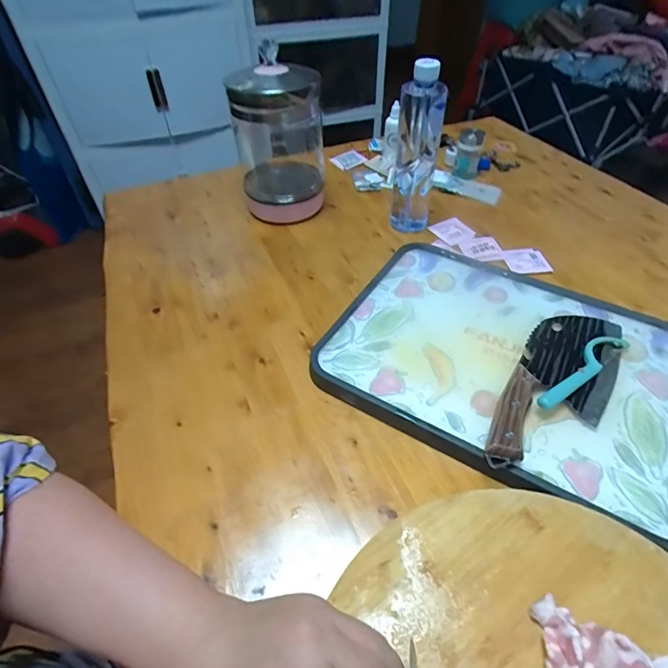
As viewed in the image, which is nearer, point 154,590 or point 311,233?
point 154,590

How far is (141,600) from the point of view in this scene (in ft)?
0.923

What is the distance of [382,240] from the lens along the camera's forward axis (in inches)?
26.00

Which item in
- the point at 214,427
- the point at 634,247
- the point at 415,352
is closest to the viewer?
the point at 214,427

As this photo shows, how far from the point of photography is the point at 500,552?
0.331m

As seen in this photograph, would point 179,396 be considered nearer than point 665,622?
No

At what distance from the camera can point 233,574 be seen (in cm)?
34.7

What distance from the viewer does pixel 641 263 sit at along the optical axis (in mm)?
618

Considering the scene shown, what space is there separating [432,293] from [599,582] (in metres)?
0.349

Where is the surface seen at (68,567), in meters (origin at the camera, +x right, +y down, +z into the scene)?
(-0.183, 0.161, 0.289)

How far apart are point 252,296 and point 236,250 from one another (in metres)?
0.119

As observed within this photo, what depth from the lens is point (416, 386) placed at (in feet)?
1.475

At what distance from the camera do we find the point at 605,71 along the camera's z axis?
187.1 centimetres

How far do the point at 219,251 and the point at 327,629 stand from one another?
54.9 centimetres

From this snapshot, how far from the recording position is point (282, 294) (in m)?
0.585

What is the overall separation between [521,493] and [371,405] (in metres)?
0.159

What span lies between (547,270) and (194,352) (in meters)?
0.502

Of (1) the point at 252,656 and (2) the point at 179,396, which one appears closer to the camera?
(1) the point at 252,656

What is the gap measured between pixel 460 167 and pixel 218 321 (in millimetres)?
538

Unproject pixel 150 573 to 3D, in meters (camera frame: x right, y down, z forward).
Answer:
(-0.130, 0.170, 0.297)

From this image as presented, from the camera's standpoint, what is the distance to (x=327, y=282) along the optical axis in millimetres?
595

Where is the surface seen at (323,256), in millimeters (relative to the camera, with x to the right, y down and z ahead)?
(-16, -120, 646)

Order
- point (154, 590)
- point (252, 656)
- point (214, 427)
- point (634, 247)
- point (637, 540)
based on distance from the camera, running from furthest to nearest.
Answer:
point (634, 247) > point (214, 427) > point (637, 540) > point (154, 590) > point (252, 656)
